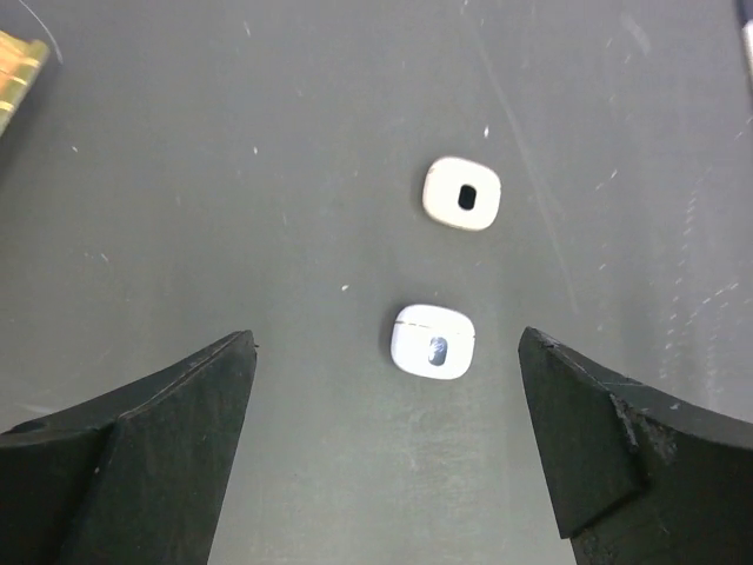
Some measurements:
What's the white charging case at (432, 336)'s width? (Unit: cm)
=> 5.5 cm
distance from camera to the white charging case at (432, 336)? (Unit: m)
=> 0.289 m
